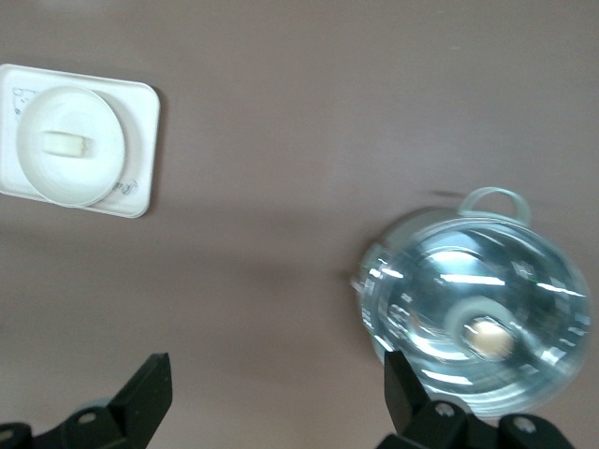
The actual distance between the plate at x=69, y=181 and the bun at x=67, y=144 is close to 6.3 cm.
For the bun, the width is 4.1 cm.
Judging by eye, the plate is 61.6 cm from the camera.
